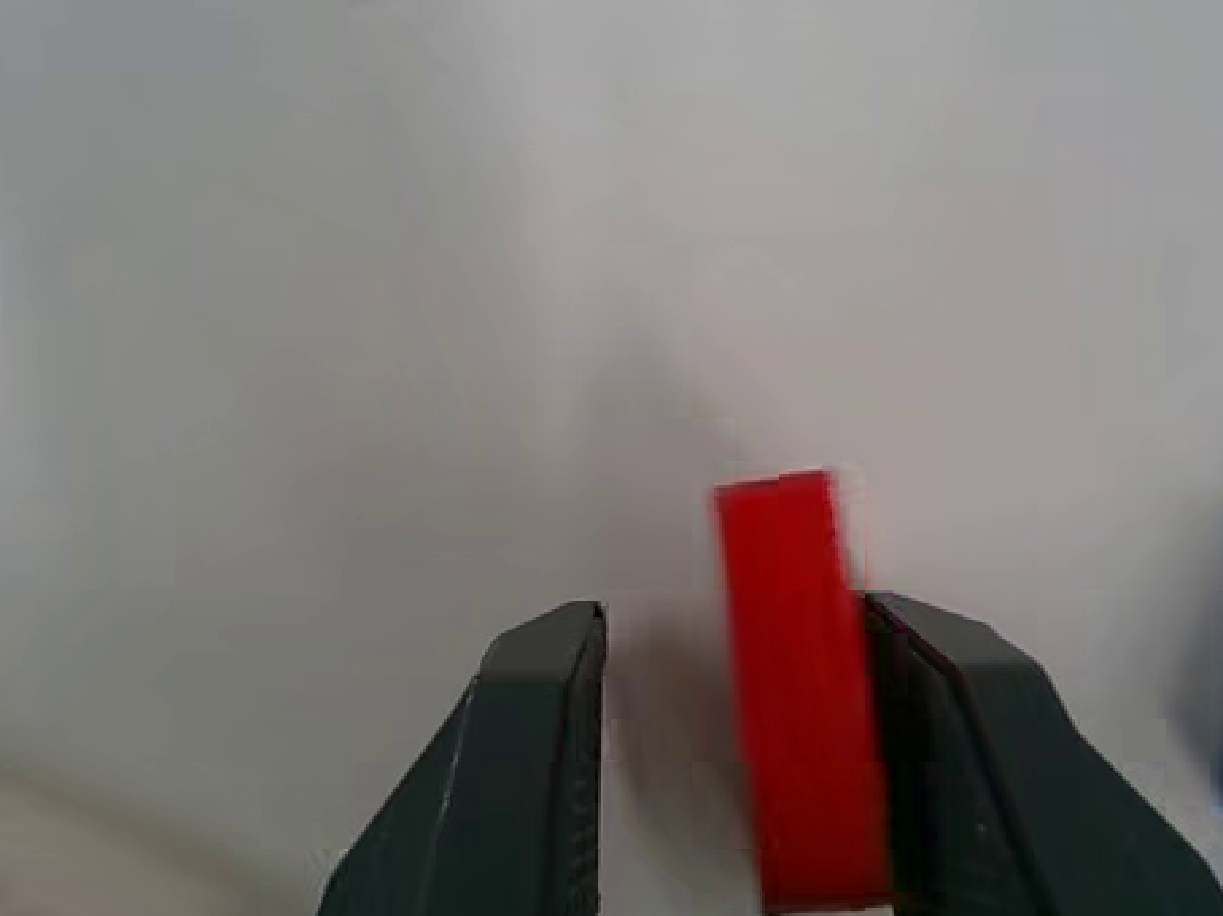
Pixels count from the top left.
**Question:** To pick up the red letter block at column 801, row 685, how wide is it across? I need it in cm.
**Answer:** Somewhere near 1 centimetre.

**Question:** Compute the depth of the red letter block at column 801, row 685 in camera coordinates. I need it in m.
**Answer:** About 0.08 metres from the camera.

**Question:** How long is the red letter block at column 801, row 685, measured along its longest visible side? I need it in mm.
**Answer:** 35 millimetres end to end.

